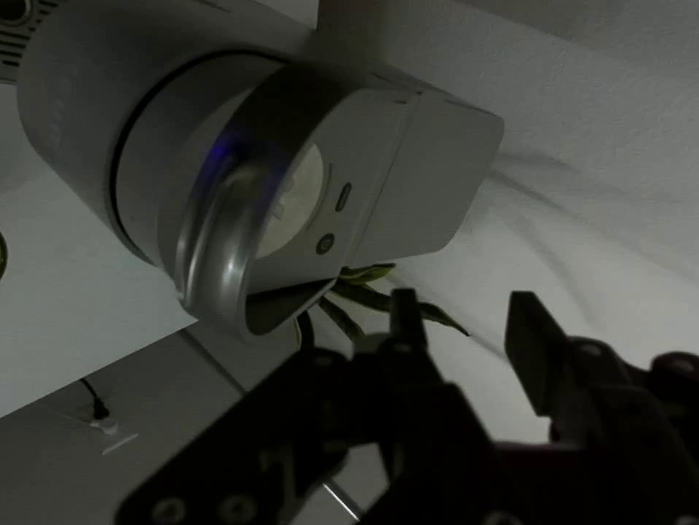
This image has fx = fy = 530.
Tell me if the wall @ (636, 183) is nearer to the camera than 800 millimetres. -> Yes.
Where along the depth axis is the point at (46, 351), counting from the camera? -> About 625 millimetres.
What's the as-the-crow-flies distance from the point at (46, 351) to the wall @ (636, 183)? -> About 691 millimetres.
